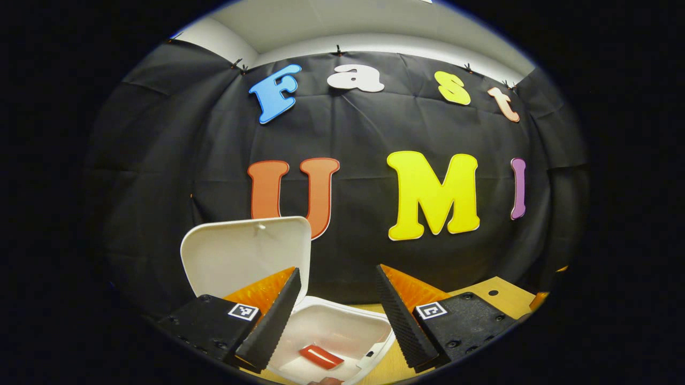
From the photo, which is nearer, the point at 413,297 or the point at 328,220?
the point at 413,297

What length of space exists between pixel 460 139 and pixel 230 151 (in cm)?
87.5

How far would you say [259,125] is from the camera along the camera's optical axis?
568 mm

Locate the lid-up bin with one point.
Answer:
(332,323)

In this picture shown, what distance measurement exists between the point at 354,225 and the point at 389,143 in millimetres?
320

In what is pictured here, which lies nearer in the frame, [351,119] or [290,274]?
[290,274]

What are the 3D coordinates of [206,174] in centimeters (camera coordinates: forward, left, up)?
(49.6, 51.3, 9.8)

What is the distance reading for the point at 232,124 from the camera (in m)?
0.548

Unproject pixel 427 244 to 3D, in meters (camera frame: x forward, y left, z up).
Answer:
(0.481, -0.276, -0.173)

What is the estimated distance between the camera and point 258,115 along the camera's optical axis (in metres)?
0.578

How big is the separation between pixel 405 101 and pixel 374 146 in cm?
27.4

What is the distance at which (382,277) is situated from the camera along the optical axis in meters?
0.121

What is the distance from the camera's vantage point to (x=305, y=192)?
51.6 centimetres

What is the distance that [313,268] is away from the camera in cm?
48.6

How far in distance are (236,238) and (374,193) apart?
41.7cm

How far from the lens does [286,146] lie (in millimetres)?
547

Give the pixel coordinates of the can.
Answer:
(319, 356)

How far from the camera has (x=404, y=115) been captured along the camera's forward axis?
0.529 metres
